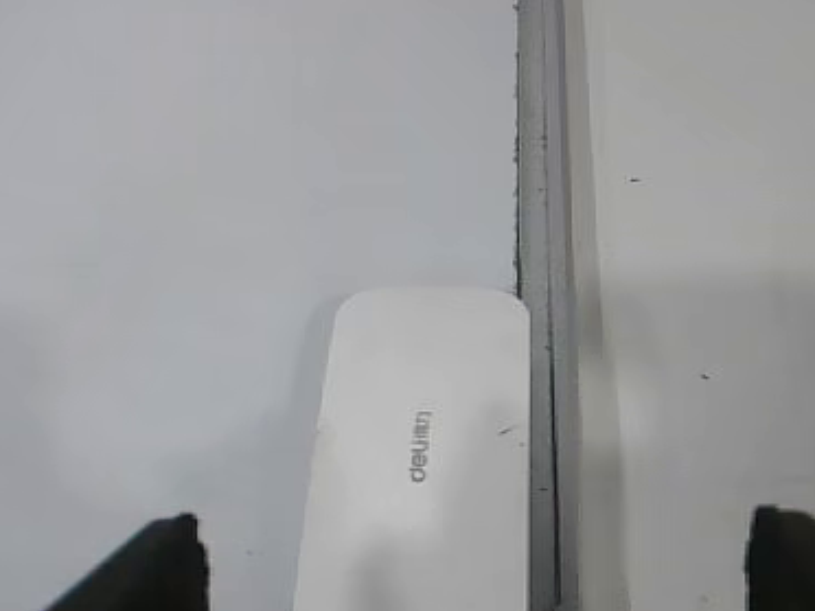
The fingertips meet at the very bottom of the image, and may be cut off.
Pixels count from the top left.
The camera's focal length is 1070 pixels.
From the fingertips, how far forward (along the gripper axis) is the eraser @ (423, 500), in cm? 14.8 centimetres.
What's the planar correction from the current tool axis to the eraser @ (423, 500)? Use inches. 0.4 inches to the left, 3.2 inches down.
